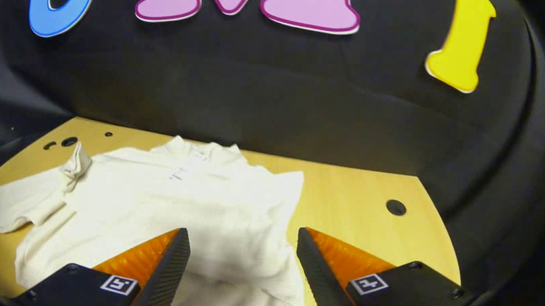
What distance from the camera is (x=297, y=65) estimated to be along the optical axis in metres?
0.325

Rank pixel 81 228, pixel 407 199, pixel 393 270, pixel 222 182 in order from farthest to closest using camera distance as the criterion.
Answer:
pixel 407 199 → pixel 222 182 → pixel 81 228 → pixel 393 270

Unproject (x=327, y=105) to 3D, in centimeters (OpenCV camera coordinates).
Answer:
(10.4, -9.8, 38.6)

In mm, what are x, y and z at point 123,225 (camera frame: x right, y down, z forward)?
(-223, 133, 258)

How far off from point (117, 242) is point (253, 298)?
20.9cm

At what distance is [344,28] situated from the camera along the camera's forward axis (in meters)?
0.266

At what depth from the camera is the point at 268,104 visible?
396 mm

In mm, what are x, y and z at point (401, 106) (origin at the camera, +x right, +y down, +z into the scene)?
(263, -99, 369)

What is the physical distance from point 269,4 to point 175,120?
34.9 cm

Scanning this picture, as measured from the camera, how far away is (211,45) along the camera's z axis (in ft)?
0.980

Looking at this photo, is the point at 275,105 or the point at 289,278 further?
the point at 275,105

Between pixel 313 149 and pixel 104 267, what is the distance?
0.460 metres

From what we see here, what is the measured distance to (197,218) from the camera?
0.308 m

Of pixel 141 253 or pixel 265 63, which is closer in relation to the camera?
pixel 141 253

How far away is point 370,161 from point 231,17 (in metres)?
0.463

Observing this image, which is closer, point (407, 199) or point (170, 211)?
point (170, 211)

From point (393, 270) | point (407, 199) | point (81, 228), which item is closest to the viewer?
point (393, 270)

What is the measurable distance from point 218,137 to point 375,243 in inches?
16.54

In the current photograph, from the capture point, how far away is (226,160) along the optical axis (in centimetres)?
45.1

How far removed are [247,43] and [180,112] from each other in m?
0.231

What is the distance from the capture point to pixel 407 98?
353 mm

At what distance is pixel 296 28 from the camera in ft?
0.895

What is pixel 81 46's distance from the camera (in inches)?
10.55
